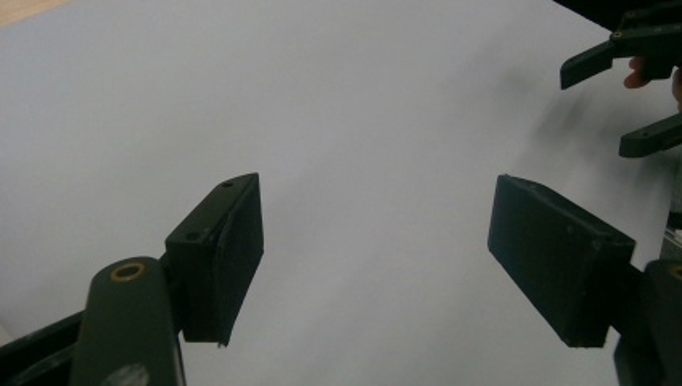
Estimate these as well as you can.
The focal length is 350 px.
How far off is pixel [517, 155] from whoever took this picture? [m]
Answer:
Around 0.296 metres.
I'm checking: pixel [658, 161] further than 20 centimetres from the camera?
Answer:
Yes.
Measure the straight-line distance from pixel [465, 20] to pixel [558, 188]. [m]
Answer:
Around 0.212 metres.
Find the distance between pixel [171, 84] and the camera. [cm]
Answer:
Around 26.7 centimetres.
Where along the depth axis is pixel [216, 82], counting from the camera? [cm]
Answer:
Around 27.5 centimetres.
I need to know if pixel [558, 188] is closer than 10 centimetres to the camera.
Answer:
No.
